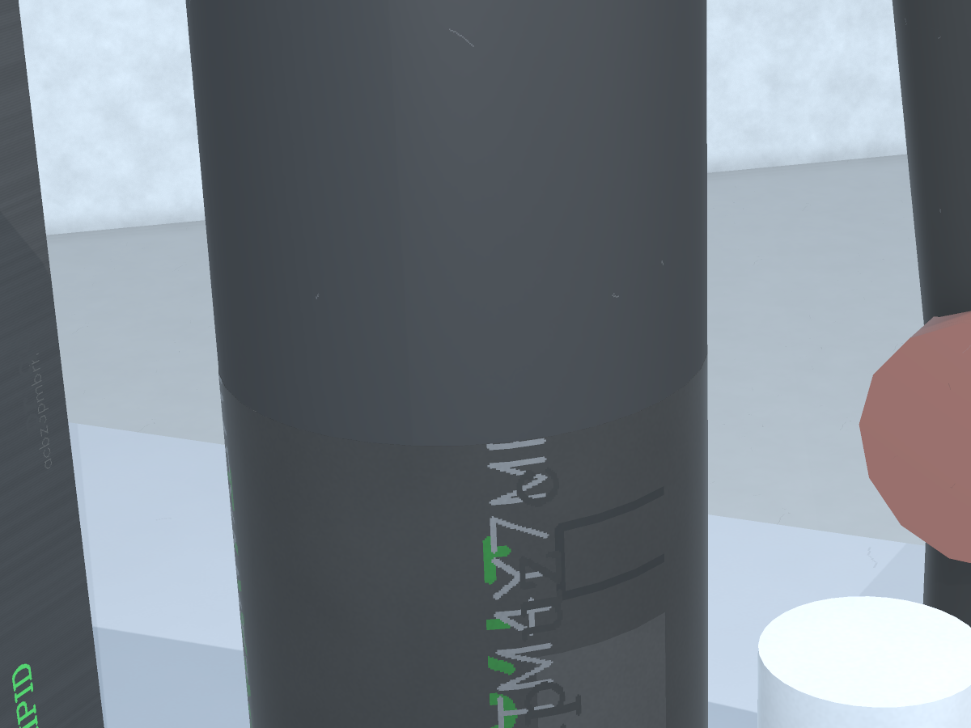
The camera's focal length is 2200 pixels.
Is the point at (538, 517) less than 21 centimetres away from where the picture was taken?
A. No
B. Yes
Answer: A
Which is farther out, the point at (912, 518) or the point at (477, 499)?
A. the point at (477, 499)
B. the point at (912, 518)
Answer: B
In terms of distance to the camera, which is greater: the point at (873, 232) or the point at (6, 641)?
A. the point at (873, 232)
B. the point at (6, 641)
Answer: A
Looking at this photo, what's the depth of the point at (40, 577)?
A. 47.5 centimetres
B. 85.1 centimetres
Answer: A
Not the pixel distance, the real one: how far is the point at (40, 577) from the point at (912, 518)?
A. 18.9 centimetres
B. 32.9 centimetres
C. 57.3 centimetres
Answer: A
